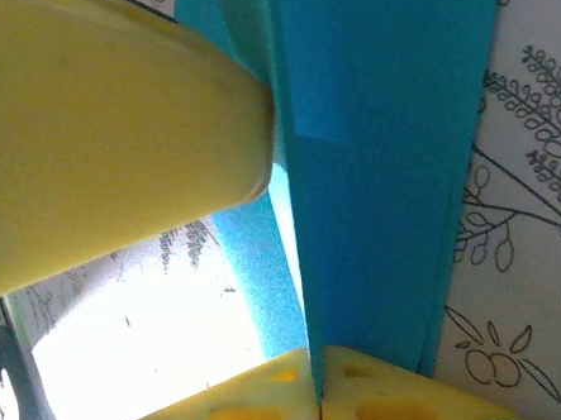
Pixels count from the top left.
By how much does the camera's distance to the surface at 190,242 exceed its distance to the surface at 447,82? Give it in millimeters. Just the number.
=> 71
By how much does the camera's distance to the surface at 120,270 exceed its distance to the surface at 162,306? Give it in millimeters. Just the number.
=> 26
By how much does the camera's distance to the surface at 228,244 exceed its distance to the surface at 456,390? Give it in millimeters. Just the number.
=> 51
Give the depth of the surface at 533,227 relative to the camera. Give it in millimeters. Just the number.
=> 66
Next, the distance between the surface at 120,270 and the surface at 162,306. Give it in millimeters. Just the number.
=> 35
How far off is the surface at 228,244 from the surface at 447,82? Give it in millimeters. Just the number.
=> 69
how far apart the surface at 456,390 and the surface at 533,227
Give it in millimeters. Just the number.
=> 26
